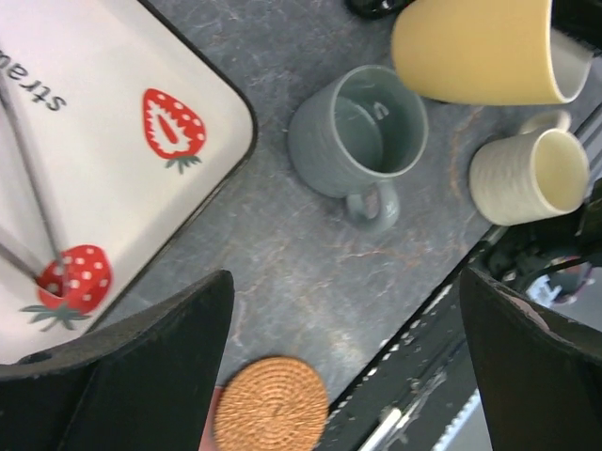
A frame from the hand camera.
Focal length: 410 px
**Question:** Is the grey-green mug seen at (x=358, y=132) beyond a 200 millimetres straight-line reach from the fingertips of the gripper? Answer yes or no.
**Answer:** Yes

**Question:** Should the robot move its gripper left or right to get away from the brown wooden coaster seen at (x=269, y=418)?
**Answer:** Right

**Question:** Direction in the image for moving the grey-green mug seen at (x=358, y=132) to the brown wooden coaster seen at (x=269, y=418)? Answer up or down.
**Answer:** Down

